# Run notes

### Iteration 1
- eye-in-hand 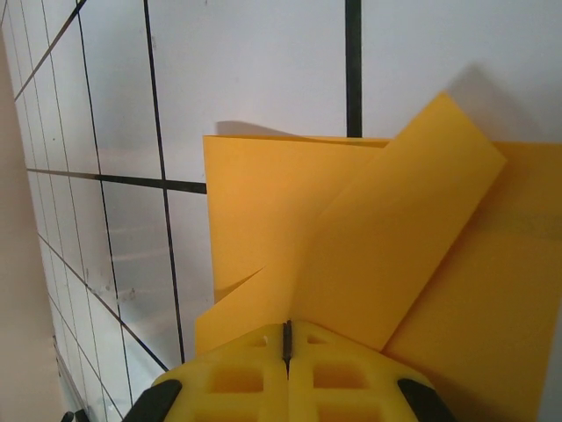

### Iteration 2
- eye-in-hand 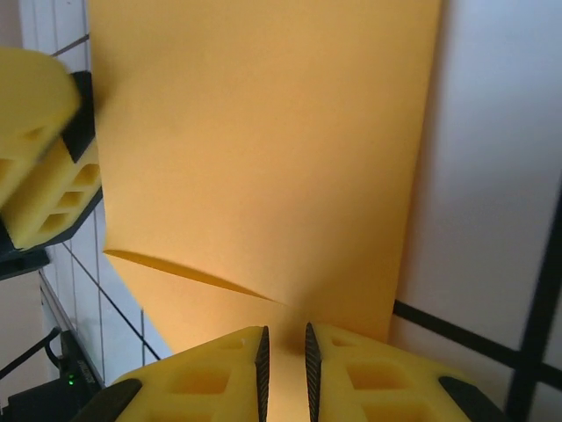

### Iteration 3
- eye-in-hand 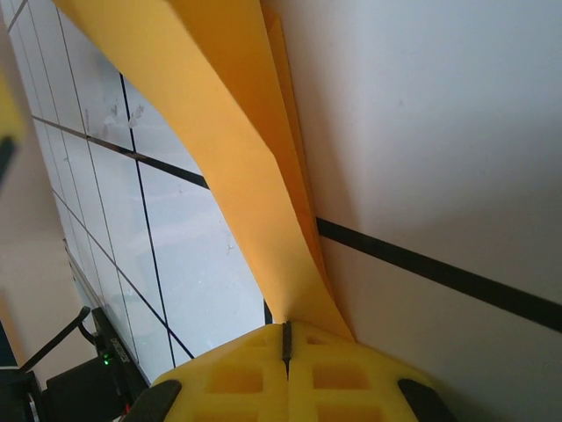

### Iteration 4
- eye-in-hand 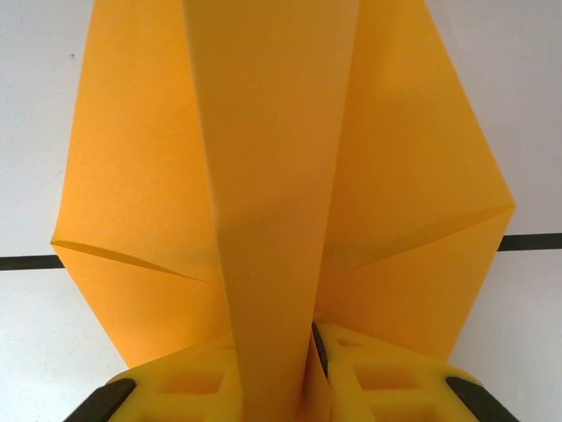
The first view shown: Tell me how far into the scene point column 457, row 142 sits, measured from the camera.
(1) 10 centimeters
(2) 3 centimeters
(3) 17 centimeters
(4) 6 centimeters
4
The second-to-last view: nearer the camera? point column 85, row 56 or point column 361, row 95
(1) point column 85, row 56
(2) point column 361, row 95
2
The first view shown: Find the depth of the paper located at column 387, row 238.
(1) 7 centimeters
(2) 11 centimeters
1
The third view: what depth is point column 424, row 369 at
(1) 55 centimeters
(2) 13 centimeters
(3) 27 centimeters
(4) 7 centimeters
4
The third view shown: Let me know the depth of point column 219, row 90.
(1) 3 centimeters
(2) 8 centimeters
2
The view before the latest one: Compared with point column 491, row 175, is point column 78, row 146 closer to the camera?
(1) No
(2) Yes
1
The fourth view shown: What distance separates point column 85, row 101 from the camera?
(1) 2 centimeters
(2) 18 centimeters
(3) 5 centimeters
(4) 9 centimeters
4
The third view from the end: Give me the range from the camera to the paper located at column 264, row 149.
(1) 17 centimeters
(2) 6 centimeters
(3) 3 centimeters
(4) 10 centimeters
4
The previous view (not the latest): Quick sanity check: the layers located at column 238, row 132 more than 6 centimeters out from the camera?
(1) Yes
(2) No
1
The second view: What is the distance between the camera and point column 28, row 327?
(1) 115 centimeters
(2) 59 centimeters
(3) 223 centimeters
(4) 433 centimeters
2
